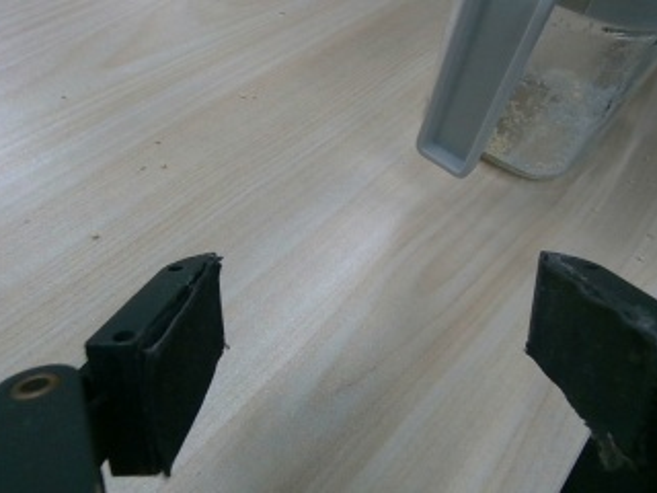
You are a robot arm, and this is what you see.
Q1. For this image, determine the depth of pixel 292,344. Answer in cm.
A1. 14 cm

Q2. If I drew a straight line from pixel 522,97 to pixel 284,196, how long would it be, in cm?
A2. 9 cm

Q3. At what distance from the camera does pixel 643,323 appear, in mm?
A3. 66 mm

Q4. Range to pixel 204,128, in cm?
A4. 19 cm

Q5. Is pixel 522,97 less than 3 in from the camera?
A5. no

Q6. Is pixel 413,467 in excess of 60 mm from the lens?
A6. yes

